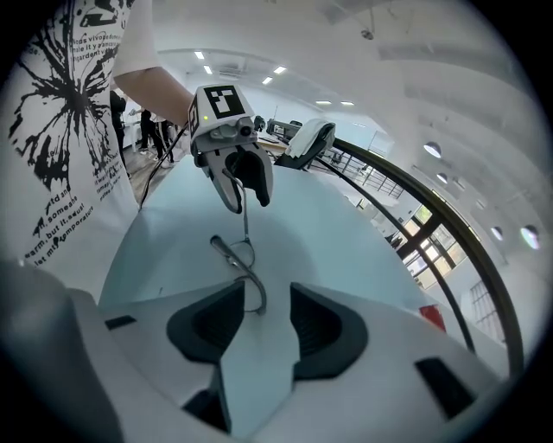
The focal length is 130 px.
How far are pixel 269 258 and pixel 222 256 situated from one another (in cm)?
8.8

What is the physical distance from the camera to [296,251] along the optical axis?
28.0cm

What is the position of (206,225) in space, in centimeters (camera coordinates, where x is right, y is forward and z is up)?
(-13.9, 26.2, -1.0)

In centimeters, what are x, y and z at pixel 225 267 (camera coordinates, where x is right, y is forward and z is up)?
(-7.9, 20.9, -8.1)

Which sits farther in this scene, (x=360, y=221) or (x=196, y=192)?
(x=360, y=221)

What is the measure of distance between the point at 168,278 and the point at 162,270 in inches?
0.74

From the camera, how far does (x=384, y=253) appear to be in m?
0.37

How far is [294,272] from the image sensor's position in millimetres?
238

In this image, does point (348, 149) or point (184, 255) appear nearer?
point (184, 255)

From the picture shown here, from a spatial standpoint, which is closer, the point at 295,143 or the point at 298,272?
the point at 298,272

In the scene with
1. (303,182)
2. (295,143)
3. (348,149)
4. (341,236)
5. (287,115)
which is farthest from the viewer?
(287,115)

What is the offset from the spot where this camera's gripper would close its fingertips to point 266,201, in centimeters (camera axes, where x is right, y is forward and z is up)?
(0.0, 9.5, 8.3)

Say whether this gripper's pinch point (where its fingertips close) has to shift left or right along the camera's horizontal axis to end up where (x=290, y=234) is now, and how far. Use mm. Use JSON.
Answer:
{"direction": "right", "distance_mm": 55}

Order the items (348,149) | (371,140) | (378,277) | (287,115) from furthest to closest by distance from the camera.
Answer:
(287,115) → (371,140) → (348,149) → (378,277)

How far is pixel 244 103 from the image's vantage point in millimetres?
155

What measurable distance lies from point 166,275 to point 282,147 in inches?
56.32

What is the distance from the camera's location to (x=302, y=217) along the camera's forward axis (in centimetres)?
38.6

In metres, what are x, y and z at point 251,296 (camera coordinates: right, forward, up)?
(-0.032, 0.187, -0.119)

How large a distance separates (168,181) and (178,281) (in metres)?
0.32

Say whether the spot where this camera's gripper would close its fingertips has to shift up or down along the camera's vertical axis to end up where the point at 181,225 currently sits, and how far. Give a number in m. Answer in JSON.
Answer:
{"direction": "up", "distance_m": 0.043}

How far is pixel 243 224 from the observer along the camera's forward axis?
11.66 inches

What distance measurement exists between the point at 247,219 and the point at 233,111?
223 millimetres

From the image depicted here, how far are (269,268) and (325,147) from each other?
3.230 feet

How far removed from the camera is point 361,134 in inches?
152.10

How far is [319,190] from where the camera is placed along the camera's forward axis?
0.60m

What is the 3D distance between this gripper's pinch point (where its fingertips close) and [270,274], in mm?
125

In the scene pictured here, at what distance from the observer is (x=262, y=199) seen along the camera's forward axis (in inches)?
8.06
